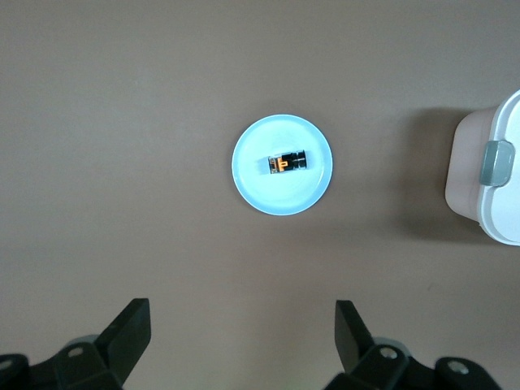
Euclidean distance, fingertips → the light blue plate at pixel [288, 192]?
It's 17.7 inches.
